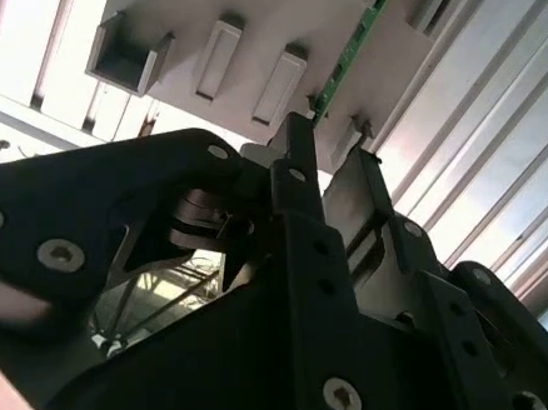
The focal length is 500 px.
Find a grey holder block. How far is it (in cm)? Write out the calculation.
Pixel: (225, 35)
Endpoints: (199, 95), (230, 23)
Apparent size = sqrt((230 - 199)^2 + (95 - 23)^2) = 78 px
Physical size: about 5.4 cm
Depth = focal length * physical size / apparent size = 500 * 5.4 / 78 = 34.6 cm
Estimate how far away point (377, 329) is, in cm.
9.1
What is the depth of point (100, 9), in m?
0.330
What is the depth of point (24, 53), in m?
0.346
